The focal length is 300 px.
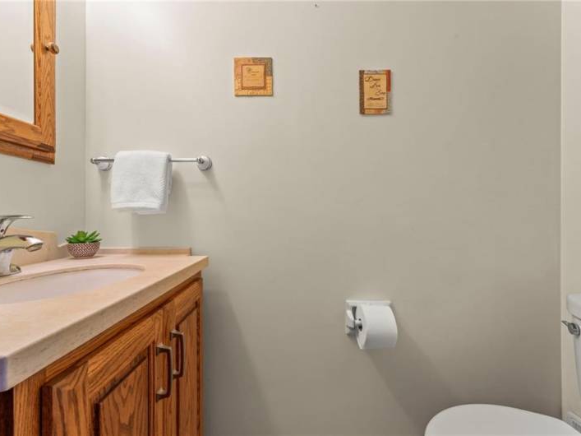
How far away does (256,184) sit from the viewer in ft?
3.92

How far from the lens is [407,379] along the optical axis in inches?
46.5

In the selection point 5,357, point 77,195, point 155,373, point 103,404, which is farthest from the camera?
point 77,195

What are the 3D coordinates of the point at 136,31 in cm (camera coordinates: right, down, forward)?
(-62, -75, 120)

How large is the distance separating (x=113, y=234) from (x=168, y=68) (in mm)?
701

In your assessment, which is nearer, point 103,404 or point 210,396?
point 103,404

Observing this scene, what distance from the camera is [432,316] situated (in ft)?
3.89

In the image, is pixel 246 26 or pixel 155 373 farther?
pixel 246 26

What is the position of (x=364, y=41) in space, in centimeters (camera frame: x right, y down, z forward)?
(29, -70, 118)

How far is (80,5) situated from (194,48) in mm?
479

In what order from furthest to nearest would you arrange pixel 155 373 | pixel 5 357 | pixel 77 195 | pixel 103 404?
pixel 77 195, pixel 155 373, pixel 103 404, pixel 5 357

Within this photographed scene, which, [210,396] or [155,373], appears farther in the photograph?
[210,396]

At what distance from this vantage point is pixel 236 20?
1.19m

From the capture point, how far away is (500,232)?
3.89 ft

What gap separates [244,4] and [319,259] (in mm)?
1056

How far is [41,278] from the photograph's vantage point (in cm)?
82

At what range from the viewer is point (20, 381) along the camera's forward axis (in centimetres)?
35

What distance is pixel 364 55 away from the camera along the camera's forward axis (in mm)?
1182

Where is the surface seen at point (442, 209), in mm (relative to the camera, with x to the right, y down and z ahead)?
(601, -34, 1184)

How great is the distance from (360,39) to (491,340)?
130 centimetres

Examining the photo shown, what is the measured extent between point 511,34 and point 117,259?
1.73 meters

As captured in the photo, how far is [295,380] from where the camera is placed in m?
1.19

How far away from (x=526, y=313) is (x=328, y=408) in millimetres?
868
